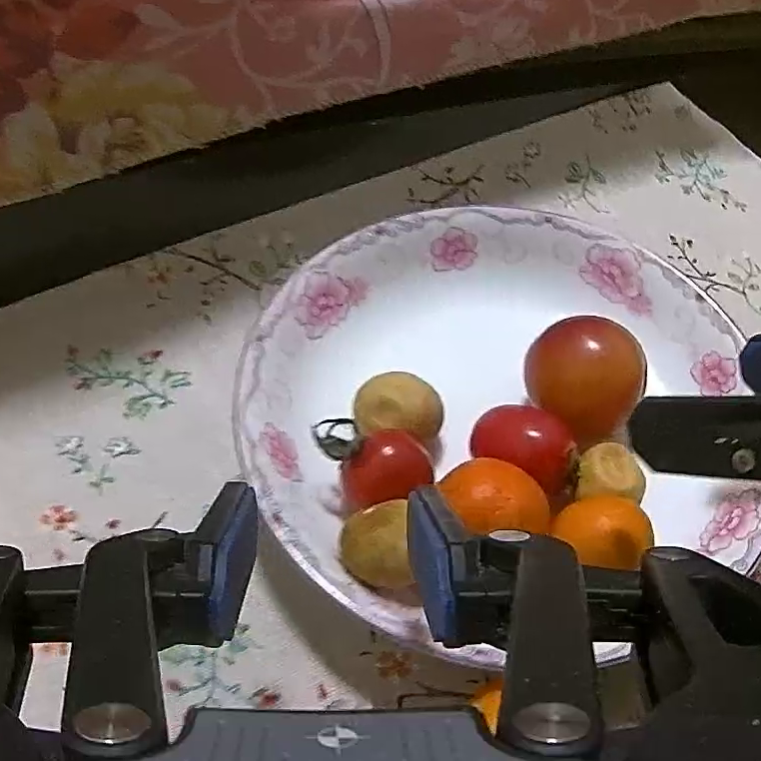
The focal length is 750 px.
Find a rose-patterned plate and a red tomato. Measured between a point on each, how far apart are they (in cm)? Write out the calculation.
Rose-patterned plate: at (446, 297), depth ≈ 28.8 cm
Red tomato: at (524, 436), depth ≈ 21.7 cm
Offset in the image plane ≈ 4.7 cm
Depth offset = 28.8 - 21.7 = 7.1 cm
Distance = √(offset in the image plane² + depth offset²) = √(4.7² + 7.1²) = 8.5 cm
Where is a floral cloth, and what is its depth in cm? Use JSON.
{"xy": [69, 418], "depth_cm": 26.1}
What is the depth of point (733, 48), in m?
0.376
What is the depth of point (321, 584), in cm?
18.6
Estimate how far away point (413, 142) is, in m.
0.326
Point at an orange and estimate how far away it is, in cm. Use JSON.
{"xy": [607, 530], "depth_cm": 19.2}
